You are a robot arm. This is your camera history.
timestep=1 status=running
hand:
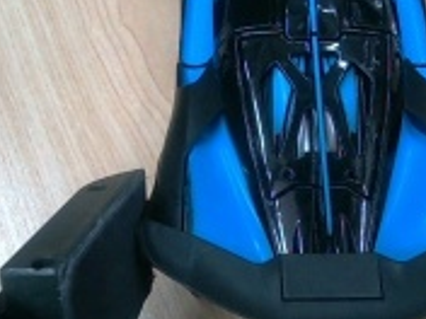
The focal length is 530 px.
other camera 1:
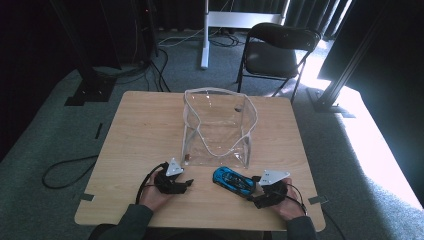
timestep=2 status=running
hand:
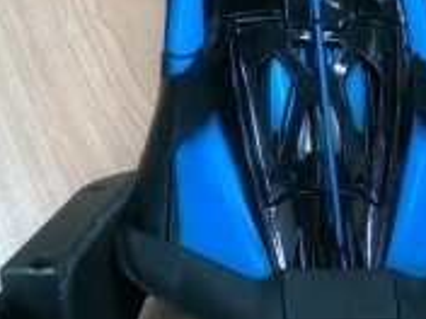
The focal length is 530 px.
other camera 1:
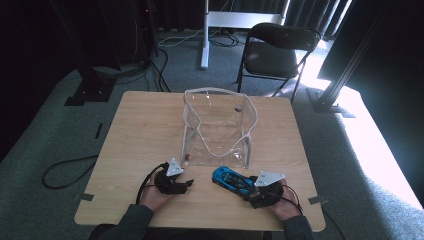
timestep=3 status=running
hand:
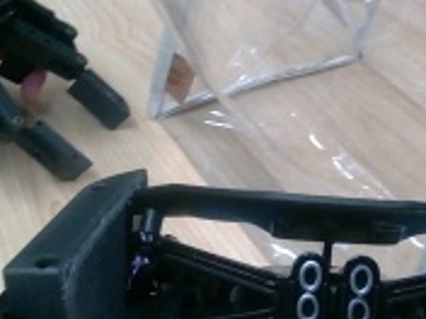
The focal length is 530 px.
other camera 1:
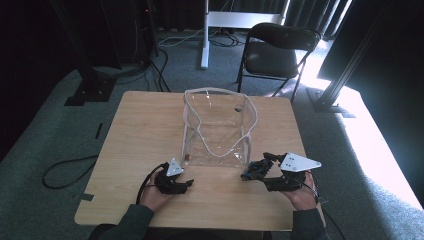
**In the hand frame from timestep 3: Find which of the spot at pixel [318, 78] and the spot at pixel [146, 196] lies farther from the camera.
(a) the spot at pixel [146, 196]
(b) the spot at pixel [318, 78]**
b

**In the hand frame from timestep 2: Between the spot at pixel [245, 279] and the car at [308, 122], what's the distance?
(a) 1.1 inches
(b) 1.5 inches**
a

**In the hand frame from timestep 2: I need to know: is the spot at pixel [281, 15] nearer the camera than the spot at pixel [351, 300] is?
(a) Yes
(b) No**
b

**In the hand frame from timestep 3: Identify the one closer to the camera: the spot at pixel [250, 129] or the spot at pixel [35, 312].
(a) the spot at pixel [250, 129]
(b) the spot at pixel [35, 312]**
b

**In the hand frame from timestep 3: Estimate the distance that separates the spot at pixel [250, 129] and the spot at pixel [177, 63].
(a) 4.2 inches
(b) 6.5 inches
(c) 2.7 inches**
c

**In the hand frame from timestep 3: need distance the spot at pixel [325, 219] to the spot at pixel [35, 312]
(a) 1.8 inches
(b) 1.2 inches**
a

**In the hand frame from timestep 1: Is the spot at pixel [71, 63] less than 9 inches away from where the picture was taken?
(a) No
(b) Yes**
b

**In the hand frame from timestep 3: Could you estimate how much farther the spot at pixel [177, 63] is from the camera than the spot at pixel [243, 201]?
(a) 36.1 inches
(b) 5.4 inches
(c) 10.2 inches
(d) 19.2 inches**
c

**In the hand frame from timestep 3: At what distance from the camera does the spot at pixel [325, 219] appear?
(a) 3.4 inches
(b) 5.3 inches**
a

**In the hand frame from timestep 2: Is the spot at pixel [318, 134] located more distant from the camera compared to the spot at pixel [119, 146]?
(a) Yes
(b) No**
b

